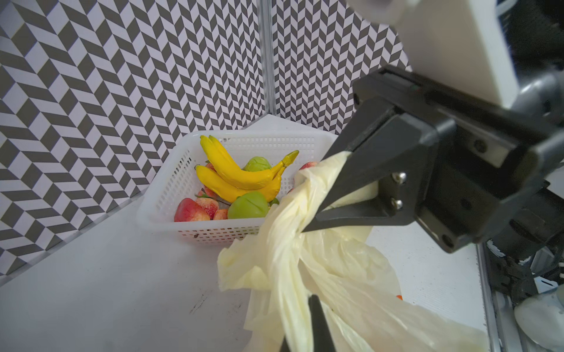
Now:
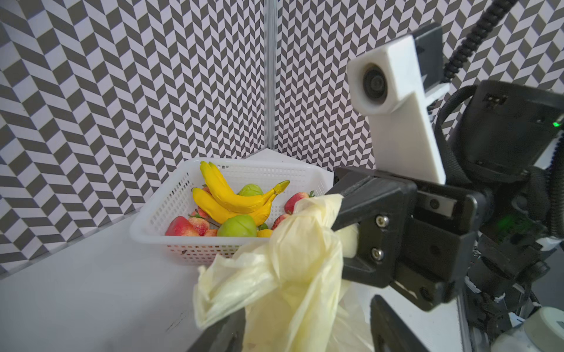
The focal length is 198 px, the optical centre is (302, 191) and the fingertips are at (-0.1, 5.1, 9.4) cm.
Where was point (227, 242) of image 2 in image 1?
[240, 224]
